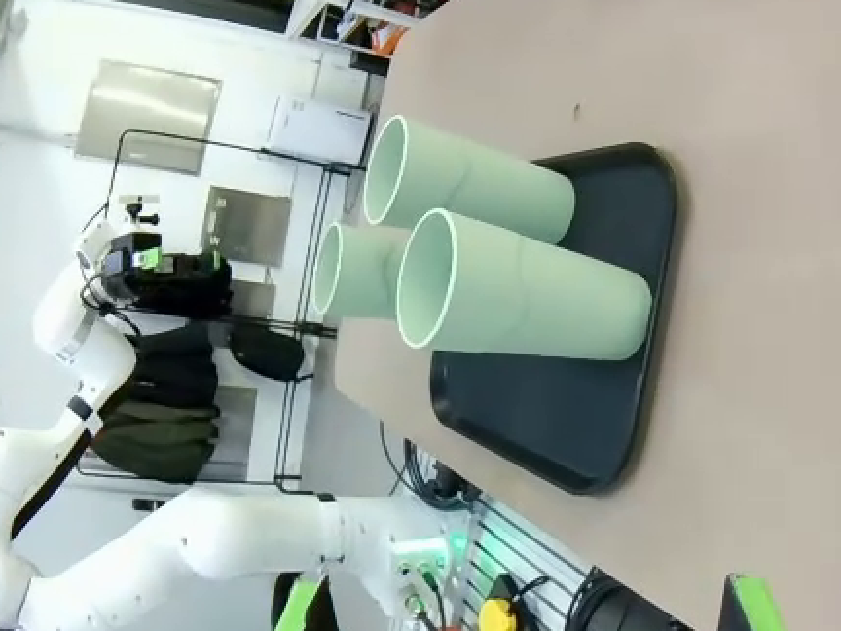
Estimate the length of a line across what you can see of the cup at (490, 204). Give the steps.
Real size ~ 17.3 cm
Opposite edges: (368, 164), (565, 230)
Apparent size = sqrt((565 - 368)**2 + (230 - 164)**2) = 208 px
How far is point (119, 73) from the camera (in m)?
3.48
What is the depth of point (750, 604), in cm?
13.4
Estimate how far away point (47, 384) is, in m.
3.66
